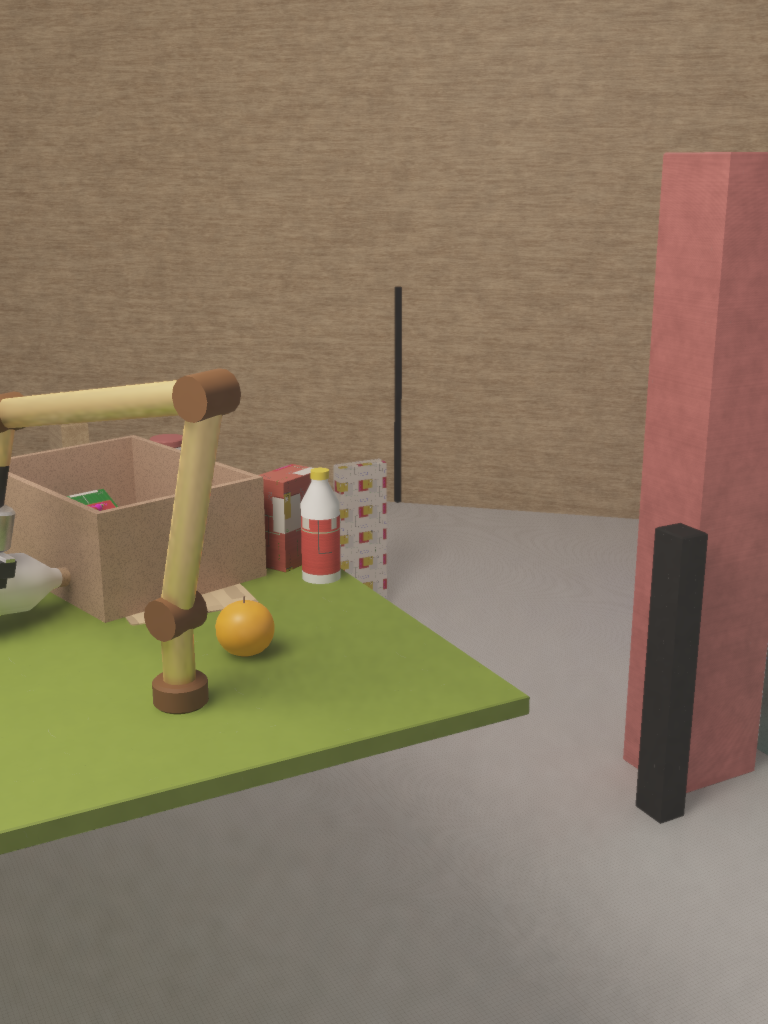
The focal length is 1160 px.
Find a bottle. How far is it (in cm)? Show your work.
Pixel: (320, 531)
Edges: (319, 468), (321, 583)
Span in pixels = √((321 - 319)² + (583 - 468)²) = 115 px
Real span ≈ 19.0 cm
Distance = focal length × real span / span in pixels = 1160 × 19.0 / 115 = 191.7 cm
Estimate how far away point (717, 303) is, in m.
2.514
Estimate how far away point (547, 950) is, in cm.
231.8
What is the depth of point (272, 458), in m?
5.401
